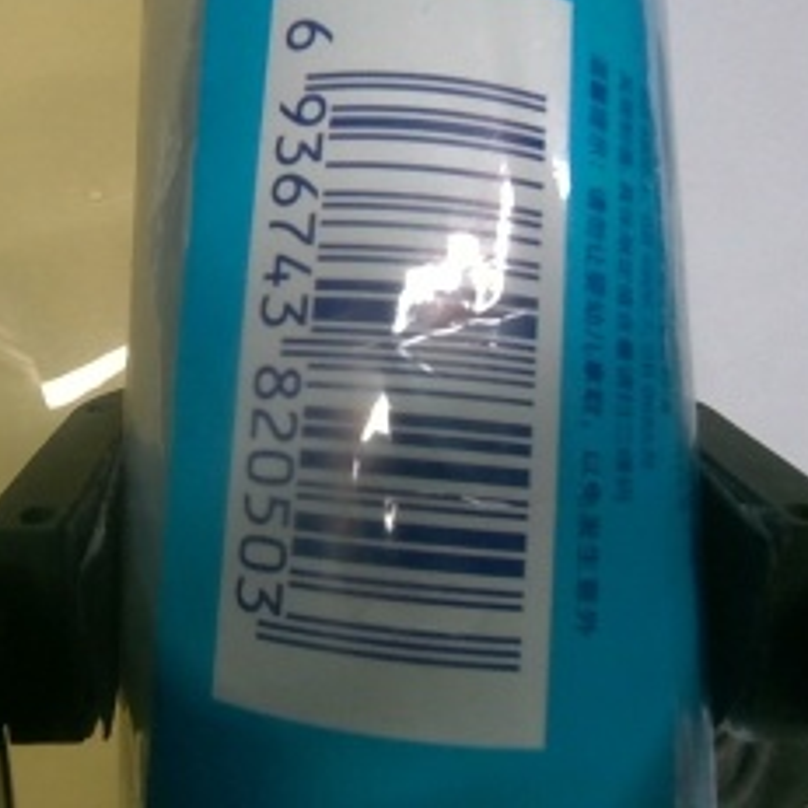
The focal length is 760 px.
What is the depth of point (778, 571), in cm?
6.9
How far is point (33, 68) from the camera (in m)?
0.308
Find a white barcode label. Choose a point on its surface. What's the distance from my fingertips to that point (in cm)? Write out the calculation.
Where the fingertips would meet: at (376, 439), depth: about 11.4 cm
White barcode label: at (386, 606), depth: about 6.3 cm
Forward = object depth - fingertip depth = 6.3 - 11.4 = -5.1 cm
Right of the fingertips: about -0.3 cm
Down from the fingertips: about 1.1 cm
Total distance = sqrt(forward^2 + right^2 + down^2) = sqrt((-5.1)^2 + (-0.3)^2 + 1.1^2) = 5.2 cm
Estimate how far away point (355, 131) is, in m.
0.067
